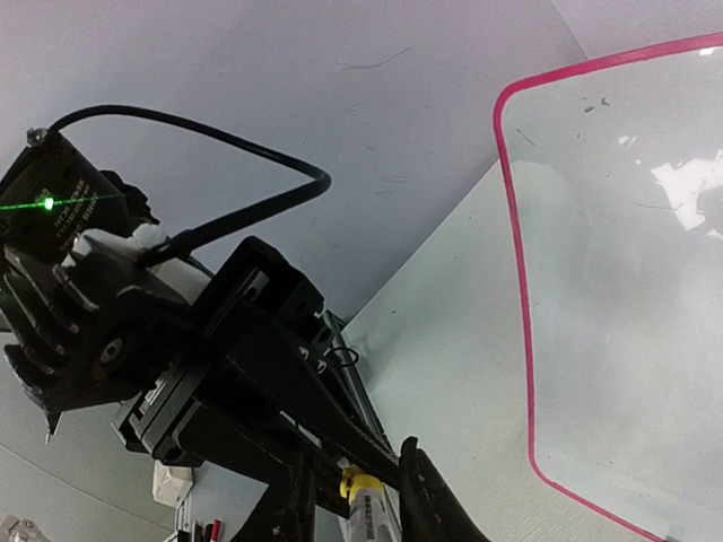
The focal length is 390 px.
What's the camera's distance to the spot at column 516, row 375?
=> approx. 38.6 centimetres
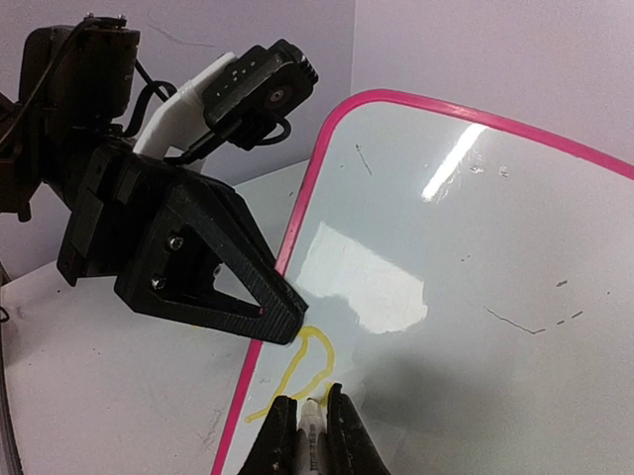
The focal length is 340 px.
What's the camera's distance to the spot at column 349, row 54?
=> approx. 68.6 centimetres
